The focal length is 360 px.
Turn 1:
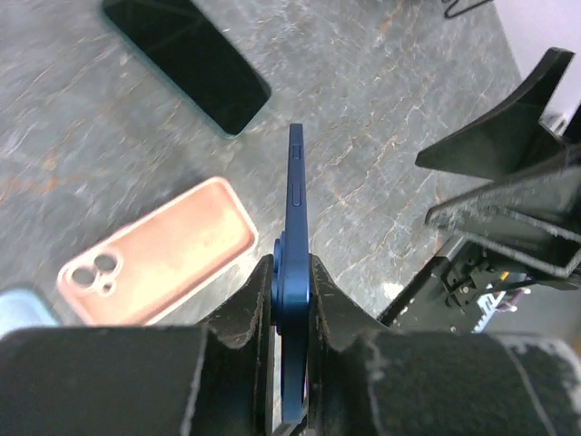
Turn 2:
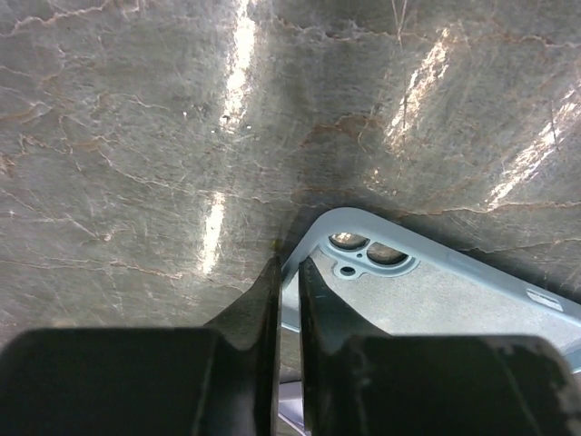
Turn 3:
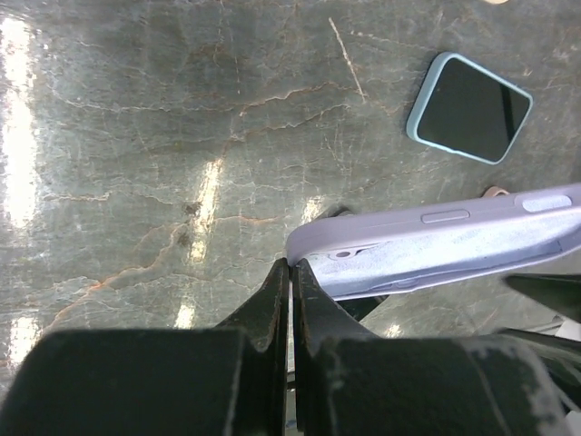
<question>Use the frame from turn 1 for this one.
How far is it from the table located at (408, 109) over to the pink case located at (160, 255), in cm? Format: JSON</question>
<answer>{"answer_cm": 33.7}</answer>
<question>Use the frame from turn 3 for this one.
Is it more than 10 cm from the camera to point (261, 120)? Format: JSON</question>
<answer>{"answer": true}</answer>
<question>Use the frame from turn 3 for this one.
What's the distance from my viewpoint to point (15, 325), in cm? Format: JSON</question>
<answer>{"answer_cm": 23.2}</answer>
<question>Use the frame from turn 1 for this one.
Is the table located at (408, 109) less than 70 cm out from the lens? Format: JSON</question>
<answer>{"answer": true}</answer>
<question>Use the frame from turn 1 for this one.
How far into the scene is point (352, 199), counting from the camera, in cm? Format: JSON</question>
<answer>{"answer_cm": 39.8}</answer>
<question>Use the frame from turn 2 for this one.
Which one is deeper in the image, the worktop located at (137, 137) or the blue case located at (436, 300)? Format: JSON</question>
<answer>{"answer": "blue case"}</answer>
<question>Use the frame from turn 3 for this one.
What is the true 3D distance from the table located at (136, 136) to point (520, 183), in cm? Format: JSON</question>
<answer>{"answer_cm": 44.7}</answer>
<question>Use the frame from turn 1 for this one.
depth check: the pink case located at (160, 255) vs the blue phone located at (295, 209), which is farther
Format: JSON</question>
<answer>{"answer": "pink case"}</answer>
